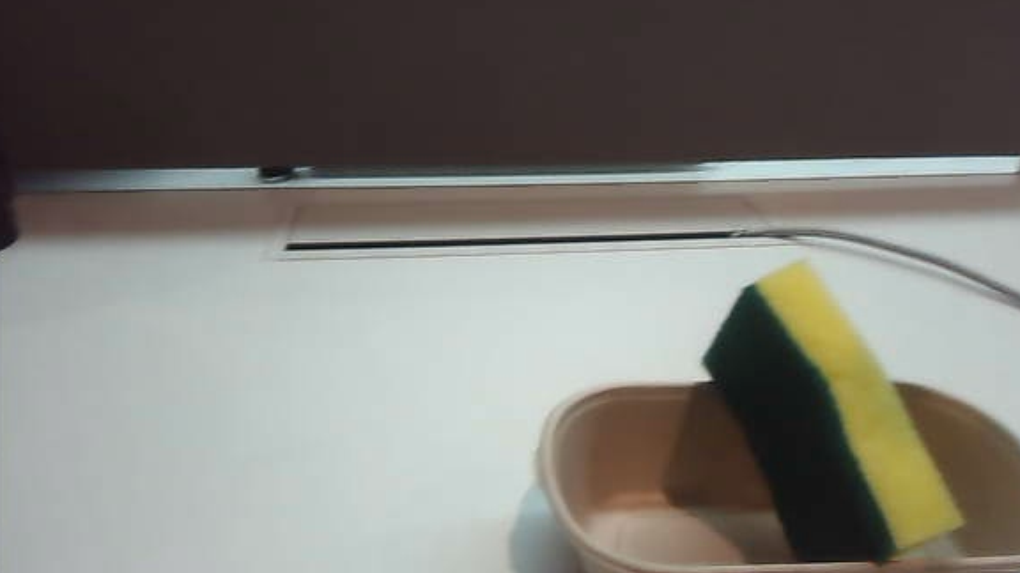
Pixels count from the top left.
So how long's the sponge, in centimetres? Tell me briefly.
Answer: About 10.1 cm.
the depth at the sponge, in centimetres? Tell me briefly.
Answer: Depth: 25.8 cm.
